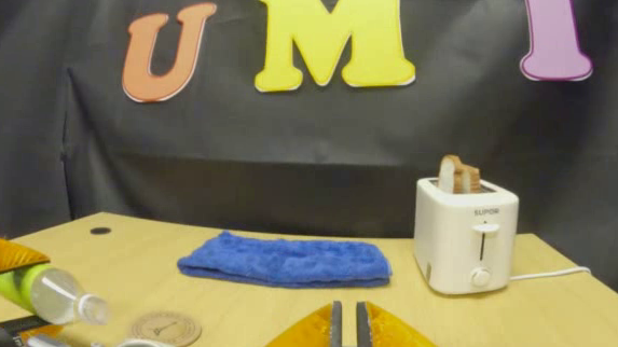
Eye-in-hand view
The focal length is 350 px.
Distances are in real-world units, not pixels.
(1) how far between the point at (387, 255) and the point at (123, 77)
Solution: 92 cm
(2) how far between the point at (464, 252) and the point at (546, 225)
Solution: 33 cm
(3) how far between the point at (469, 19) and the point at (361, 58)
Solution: 24 cm
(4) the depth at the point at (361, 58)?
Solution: 66 cm
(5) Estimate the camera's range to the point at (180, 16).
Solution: 85 cm
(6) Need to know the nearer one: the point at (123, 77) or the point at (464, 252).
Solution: the point at (464, 252)
